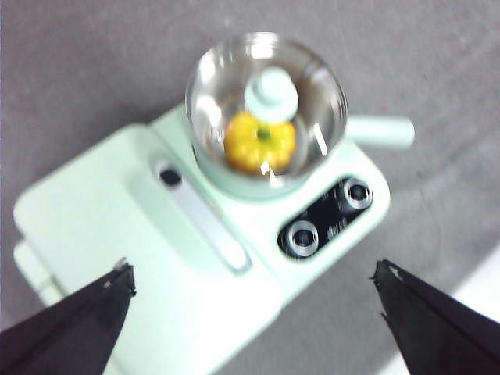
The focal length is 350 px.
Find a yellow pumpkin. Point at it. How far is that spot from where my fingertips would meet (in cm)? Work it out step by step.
Where the fingertips would meet: at (258, 273), depth ≈ 12.3 cm
Yellow pumpkin: at (259, 143), depth ≈ 34.1 cm
Ahead = object depth − fingertip depth = 34.1 − 12.3 = 21.8 cm
Right of the fingertips ≈ 0.3 cm
Down from the fingertips ≈ -7.3 cm
Distance = √(ahead² + right² + down²) = √(21.8² + 0.3² + (-7.3)²) = 23.0 cm
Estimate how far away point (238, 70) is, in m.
0.349
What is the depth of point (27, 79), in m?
0.477
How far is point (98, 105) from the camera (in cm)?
47.7
